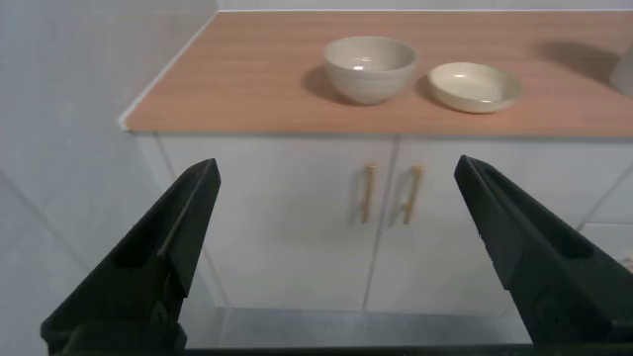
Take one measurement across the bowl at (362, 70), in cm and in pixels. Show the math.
Physical size: about 12.2 cm
Endpoints: (326, 70), (413, 70)
Size in the image = 413 - 326 = 87 px
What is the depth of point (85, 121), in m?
0.431
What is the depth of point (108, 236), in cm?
48.5
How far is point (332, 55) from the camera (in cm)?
53.2
